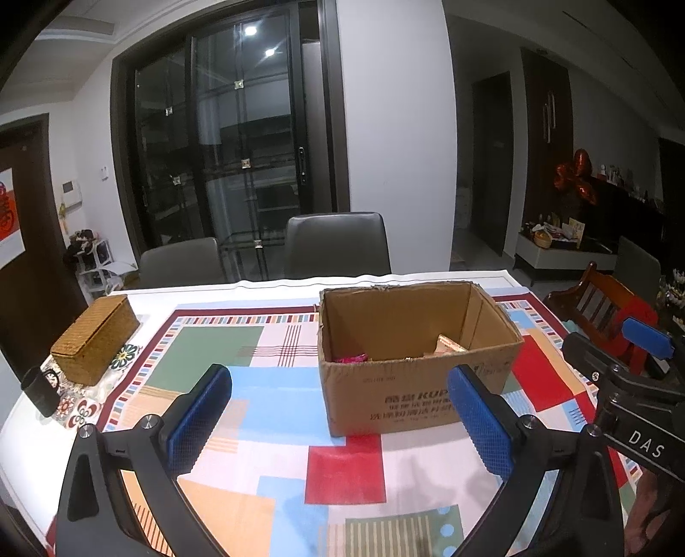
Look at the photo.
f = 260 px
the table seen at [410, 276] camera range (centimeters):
71
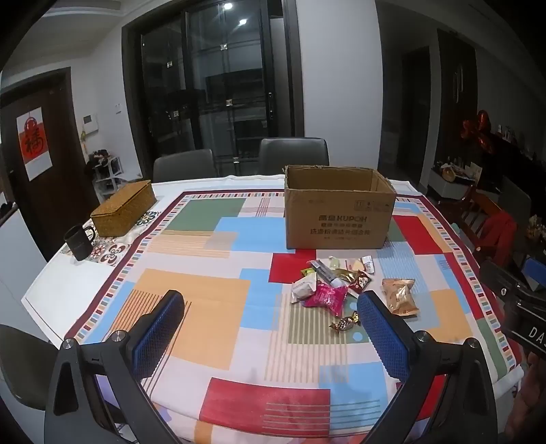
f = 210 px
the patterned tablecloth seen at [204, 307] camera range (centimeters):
36
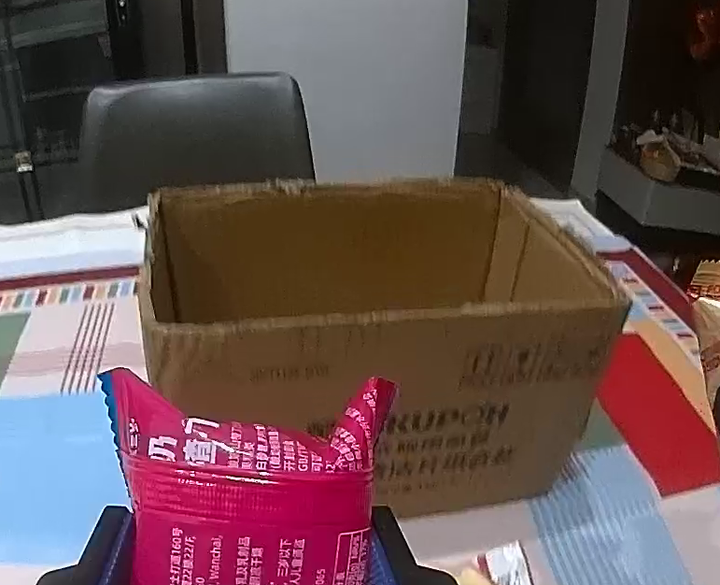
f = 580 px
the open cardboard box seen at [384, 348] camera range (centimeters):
24
